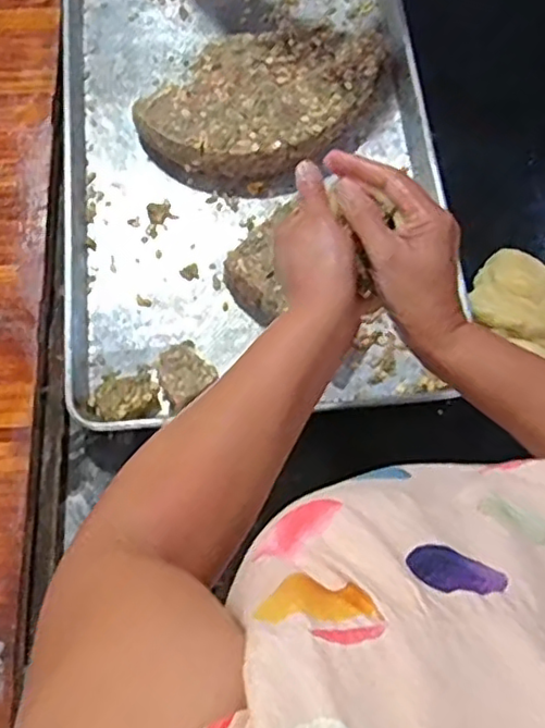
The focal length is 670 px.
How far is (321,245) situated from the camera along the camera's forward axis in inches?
17.59

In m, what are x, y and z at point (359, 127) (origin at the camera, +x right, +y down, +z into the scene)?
(0.104, -0.285, 0.789)

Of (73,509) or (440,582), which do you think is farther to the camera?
(73,509)

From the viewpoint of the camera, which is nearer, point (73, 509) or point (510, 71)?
point (73, 509)

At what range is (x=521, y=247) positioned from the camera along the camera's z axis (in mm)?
753

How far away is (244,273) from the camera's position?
0.67 meters

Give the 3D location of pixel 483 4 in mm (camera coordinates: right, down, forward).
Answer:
(321, -547, 991)

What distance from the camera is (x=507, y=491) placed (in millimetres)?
342

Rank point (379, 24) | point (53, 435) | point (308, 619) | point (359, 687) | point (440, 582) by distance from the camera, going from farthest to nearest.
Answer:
1. point (379, 24)
2. point (53, 435)
3. point (440, 582)
4. point (308, 619)
5. point (359, 687)

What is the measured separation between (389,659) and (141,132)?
0.67 meters

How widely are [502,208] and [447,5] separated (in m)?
0.44

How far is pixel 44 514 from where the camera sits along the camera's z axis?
2.133ft

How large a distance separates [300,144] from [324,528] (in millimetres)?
520

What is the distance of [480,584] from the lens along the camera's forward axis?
0.25 metres

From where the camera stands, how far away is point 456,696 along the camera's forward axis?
19.2cm

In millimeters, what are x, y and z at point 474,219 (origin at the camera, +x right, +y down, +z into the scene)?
(213, -156, 715)

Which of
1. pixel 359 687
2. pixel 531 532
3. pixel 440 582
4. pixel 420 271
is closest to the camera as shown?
pixel 359 687

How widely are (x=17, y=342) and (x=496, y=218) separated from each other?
52.3cm

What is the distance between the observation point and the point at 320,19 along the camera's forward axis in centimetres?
82.4

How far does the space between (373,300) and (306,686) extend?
1.068 feet

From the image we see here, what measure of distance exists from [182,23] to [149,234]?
0.29 m

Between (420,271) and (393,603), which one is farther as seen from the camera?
(420,271)

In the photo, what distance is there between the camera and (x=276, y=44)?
2.431ft
